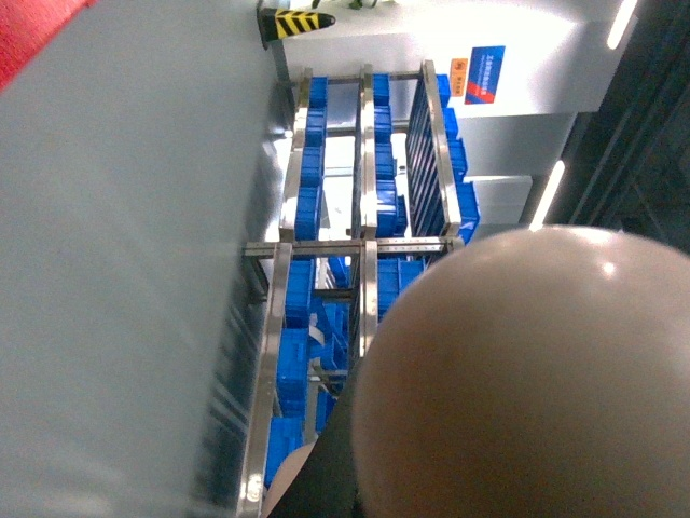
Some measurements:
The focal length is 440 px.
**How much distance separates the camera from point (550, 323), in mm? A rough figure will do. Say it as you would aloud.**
Seventy millimetres

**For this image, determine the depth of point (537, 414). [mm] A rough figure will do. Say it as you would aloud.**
Sixty-four millimetres

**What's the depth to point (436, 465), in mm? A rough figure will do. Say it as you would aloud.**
Sixty-seven millimetres

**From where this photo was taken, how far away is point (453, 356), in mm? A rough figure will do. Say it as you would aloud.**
Seventy-one millimetres

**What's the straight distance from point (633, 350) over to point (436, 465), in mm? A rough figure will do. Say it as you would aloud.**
Thirty-five millimetres

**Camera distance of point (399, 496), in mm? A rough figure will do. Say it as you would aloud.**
Seventy millimetres

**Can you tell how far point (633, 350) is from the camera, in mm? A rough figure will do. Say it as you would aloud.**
Sixty-five millimetres

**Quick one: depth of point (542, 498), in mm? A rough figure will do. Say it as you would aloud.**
Sixty-one millimetres

